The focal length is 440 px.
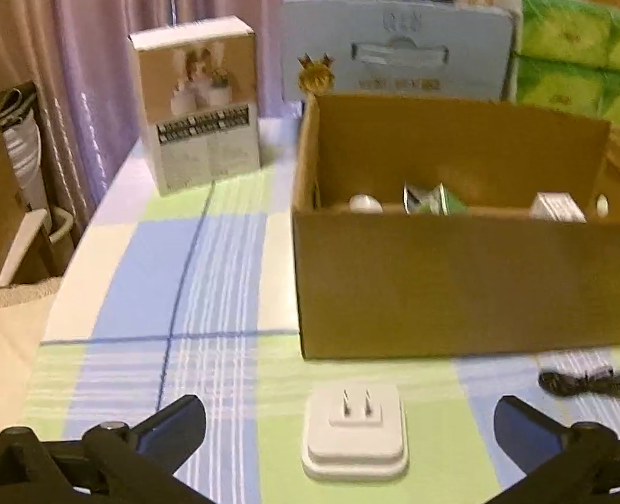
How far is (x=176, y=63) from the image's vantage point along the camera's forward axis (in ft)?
1.391

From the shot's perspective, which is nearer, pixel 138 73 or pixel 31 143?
pixel 138 73

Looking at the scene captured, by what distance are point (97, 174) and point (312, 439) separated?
151.1cm

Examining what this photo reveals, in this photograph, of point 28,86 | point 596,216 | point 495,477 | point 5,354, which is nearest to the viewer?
point 495,477

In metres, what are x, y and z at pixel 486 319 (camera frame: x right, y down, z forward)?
(0.120, 0.045, 0.283)

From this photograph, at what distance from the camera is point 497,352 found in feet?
1.004

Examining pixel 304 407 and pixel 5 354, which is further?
pixel 5 354

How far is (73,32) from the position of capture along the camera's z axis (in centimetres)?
117.1

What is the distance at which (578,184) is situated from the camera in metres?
0.438

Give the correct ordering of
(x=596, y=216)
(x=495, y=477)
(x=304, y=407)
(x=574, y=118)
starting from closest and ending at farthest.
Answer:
1. (x=495, y=477)
2. (x=304, y=407)
3. (x=574, y=118)
4. (x=596, y=216)

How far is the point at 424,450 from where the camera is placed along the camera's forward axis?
25.3 cm

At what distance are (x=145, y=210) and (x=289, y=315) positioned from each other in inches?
9.53

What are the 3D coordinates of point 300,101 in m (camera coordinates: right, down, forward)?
(-0.014, -0.176, 0.497)

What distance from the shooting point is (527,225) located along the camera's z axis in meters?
0.234

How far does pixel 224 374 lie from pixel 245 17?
4.167 ft

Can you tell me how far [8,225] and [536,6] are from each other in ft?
4.118

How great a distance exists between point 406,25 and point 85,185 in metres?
1.398

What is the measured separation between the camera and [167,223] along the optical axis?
46.4 cm

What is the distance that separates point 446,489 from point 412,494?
0.022 meters

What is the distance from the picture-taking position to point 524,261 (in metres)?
0.250

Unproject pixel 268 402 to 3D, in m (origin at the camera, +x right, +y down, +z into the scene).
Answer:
(-0.030, 0.102, 0.290)

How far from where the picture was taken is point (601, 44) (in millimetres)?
426

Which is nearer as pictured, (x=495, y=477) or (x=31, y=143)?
(x=495, y=477)
